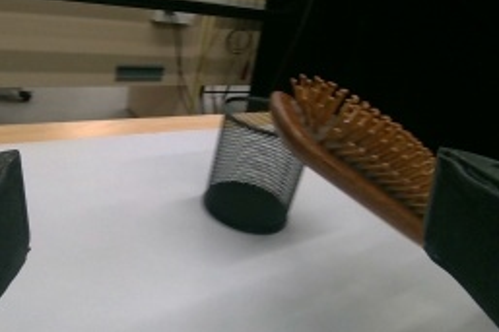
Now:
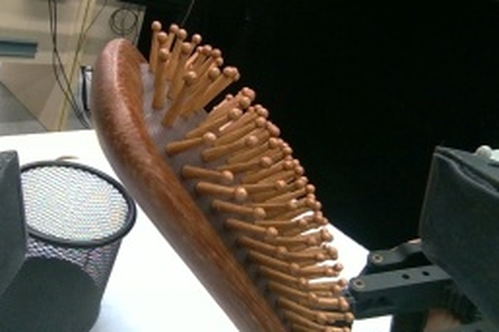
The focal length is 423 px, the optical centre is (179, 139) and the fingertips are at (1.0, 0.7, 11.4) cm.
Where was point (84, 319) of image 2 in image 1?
[279, 220]
